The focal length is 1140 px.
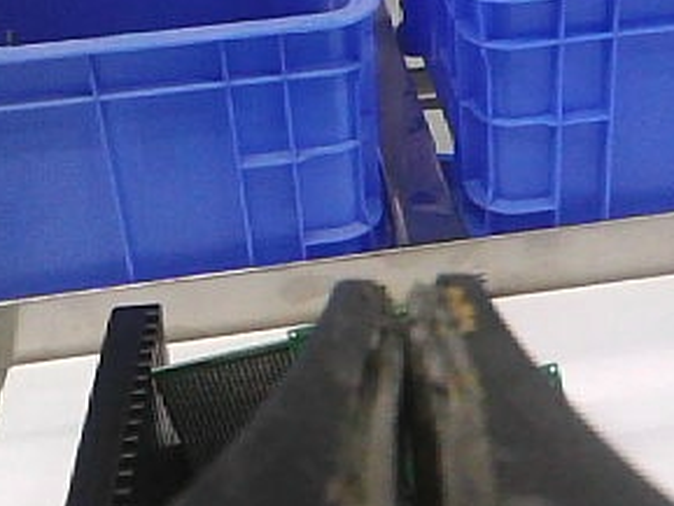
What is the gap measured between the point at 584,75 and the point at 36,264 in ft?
1.009

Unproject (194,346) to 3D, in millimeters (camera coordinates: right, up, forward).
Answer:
(-77, -49, 640)

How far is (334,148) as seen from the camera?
0.601 meters

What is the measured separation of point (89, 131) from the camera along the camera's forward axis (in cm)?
57.9

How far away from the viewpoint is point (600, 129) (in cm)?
61.2

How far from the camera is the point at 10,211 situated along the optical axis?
0.604 metres

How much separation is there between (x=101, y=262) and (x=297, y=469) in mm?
560

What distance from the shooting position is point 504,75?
0.587m

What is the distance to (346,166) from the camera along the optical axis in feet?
2.002

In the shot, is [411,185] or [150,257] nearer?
[150,257]

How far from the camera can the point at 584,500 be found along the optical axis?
0.078 meters

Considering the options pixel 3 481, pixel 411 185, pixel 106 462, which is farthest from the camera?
pixel 411 185

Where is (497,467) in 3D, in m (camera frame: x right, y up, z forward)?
(0.011, -0.015, 0.082)

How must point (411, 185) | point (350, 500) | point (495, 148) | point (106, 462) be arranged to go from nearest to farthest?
1. point (350, 500)
2. point (106, 462)
3. point (495, 148)
4. point (411, 185)

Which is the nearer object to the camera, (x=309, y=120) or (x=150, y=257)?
(x=309, y=120)

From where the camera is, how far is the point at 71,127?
0.576 metres

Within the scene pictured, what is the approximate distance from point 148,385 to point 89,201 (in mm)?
186

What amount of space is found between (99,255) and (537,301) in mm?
240

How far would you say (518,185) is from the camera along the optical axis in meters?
0.632

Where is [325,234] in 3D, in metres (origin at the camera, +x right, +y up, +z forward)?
(-0.006, 0.010, 0.635)

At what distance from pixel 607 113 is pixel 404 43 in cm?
27.8

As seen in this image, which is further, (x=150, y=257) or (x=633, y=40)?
(x=150, y=257)

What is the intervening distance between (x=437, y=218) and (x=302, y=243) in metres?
0.081
